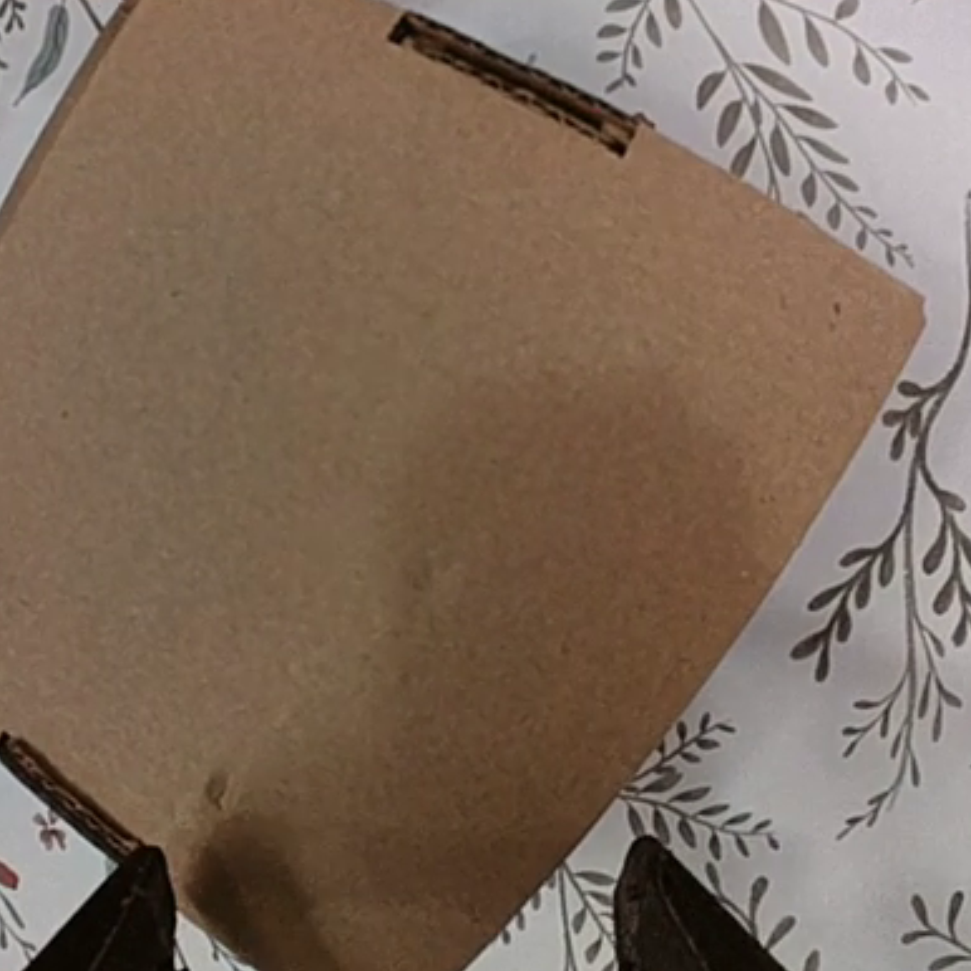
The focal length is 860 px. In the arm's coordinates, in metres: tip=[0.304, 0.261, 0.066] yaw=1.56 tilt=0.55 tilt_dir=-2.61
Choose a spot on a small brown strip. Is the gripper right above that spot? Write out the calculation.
Small brown strip: at (13, 750)
Spot straight below the gripper: (393, 887)
Error right in the image ≈ -0.053 m
Error up in the image ≈ 0.012 m
Image right, in the arm's axes = (cos(yaw), sin(yaw)) = (cos(1.56), sin(1.56)) = (0.011, 1.000)
Image up, in the arm's axes = (-sin(yaw), cos(yaw)) = (-1.000, 0.011)
Move = error right × image right + error up × image up = -0.053 × (0.011, 1.000) + 0.012 × (-1.000, 0.011) = (-0.013, -0.053) m
Target = tip + move = (0.304, 0.261) + (-0.013, -0.053) = (0.291, 0.208) m
Distance to move = √((-0.013)² + (-0.053)²) = 0.055 m
Lined up (within 0.02 m)? 0.055 ≥ 0.02, so no
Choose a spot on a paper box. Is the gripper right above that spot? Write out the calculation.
Paper box: at (388, 418)
Spot straight below the gripper: (393, 887)
Error right in the image ≈ 0.001 m
Error up in the image ≈ 0.056 m
Image right, in the arm's axes = (cos(yaw), sin(yaw)) = (cos(1.56), sin(1.56)) = (0.011, 1.000)
Image up, in the arm's axes = (-sin(yaw), cos(yaw)) = (-1.000, 0.011)
Move = error right × image right + error up × image up = 0.001 × (0.011, 1.000) + 0.056 × (-1.000, 0.011) = (-0.056, 0.002) m
Target = tip + move = (0.304, 0.261) + (-0.056, 0.002) = (0.248, 0.263) m
Distance to move = √((-0.056)² + 0.002²) = 0.056 m
Lined up (within 0.02 m)? 0.056 ≥ 0.02, so no
